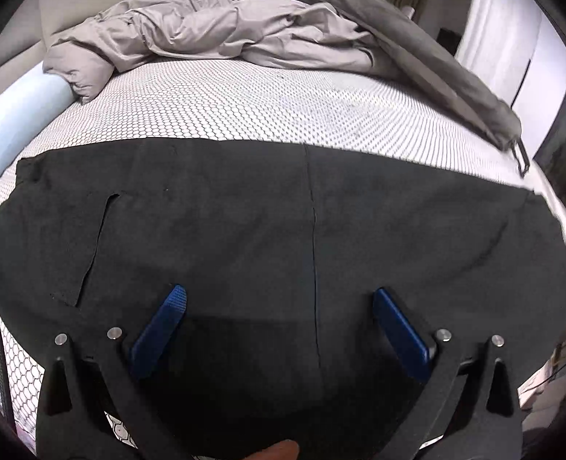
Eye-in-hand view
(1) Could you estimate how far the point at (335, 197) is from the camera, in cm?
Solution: 18.5 cm.
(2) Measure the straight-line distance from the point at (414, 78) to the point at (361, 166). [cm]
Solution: 53.2 cm.
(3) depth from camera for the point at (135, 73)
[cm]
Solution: 43.5 cm.
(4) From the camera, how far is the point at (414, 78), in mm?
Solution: 456 mm.
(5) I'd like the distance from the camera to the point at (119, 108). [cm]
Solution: 31.1 cm.
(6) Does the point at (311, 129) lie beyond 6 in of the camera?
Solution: Yes.
